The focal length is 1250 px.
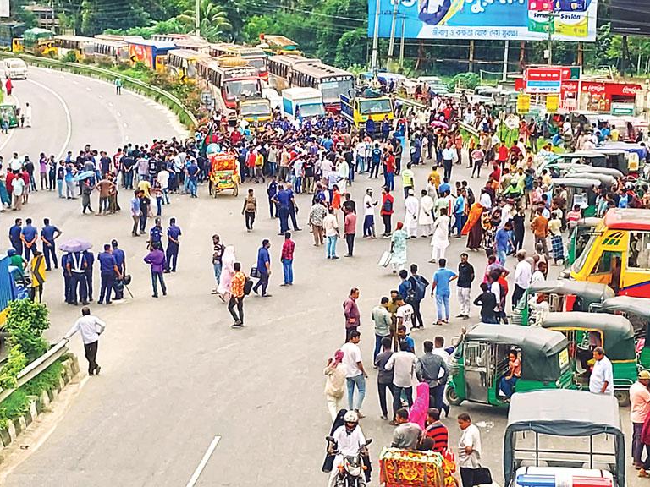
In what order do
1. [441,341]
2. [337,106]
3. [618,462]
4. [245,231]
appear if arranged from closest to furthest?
[618,462]
[441,341]
[245,231]
[337,106]

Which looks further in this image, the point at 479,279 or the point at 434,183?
the point at 434,183

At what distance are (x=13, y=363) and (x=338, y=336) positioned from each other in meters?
6.11

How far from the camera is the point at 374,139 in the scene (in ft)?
153

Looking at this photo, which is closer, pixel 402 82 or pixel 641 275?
pixel 641 275

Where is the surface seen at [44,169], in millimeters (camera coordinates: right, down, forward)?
(-8942, -2360, 39763)

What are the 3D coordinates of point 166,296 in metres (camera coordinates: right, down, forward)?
(-3.27, 1.09, 25.71)

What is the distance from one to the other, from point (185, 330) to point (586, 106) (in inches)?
1716

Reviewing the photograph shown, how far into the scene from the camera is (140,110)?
68.9m

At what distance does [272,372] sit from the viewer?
20.2 meters

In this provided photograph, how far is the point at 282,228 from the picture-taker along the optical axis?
31295mm

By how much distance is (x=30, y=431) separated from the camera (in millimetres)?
17601

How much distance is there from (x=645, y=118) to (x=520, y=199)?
94.4ft

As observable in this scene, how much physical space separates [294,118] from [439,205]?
907 inches

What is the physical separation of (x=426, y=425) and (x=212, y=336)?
791 cm

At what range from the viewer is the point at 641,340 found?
1857cm

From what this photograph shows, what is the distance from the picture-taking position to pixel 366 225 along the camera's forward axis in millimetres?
31080

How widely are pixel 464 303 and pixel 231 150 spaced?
58.5 feet

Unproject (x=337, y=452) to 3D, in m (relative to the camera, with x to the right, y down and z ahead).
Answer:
(0.14, 2.41, 14.34)

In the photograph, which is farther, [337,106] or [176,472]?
[337,106]

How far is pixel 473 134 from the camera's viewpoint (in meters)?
46.8

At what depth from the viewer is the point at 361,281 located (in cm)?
2663

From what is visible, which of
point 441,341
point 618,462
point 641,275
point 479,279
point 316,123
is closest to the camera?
point 618,462
